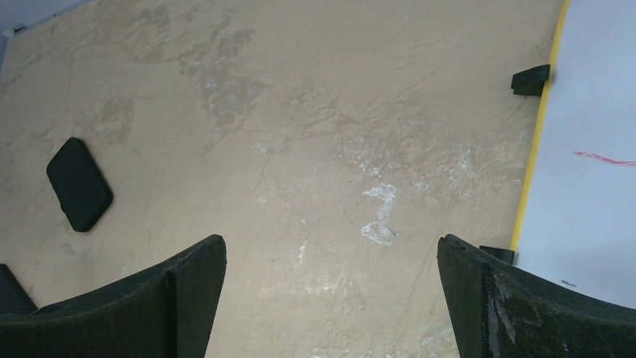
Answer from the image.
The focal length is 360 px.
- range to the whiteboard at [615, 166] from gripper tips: 0.185 meters
